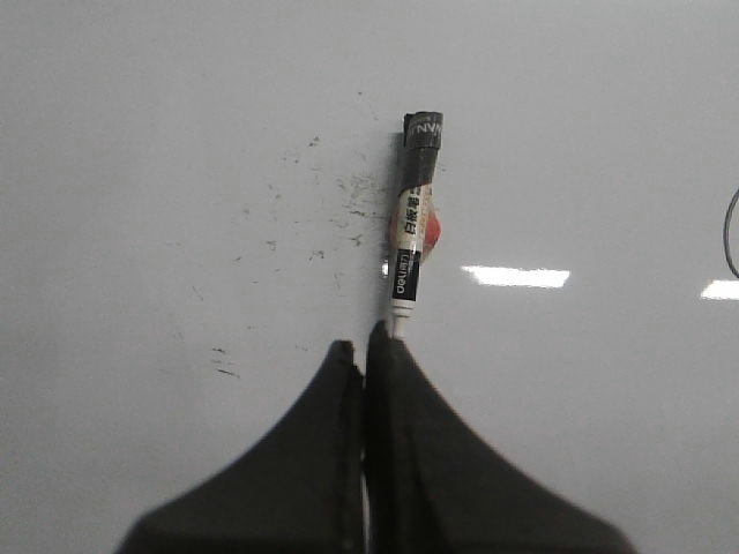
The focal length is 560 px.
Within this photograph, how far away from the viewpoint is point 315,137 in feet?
1.130

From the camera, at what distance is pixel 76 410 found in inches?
12.64

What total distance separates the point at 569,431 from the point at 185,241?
252 millimetres

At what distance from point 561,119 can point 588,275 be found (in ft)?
0.319

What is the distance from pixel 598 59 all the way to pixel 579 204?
92 millimetres

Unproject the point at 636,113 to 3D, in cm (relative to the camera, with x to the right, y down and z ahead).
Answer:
(16.5, -8.5, 35.3)

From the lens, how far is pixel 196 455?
0.323m

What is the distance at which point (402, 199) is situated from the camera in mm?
319

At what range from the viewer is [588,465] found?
1.091ft

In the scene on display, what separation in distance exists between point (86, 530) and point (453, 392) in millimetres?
219

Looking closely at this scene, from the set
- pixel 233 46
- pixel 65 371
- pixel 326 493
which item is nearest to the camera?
pixel 326 493

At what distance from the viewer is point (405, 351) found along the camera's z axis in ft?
0.386

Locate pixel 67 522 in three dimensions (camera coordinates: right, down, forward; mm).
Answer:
(-168, 150, 315)

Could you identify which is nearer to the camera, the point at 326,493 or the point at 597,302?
the point at 326,493

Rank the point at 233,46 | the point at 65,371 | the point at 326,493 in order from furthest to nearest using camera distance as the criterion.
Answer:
the point at 233,46, the point at 65,371, the point at 326,493

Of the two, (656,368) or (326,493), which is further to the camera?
(656,368)

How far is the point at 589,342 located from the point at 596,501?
0.091 meters

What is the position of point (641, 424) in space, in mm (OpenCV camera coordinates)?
(159, 102, 336)

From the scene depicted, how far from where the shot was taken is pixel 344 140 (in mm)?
345

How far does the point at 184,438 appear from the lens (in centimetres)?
32.3

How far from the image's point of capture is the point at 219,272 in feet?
1.094

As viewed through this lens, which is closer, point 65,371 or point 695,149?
point 65,371

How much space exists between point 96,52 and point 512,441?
13.32 inches
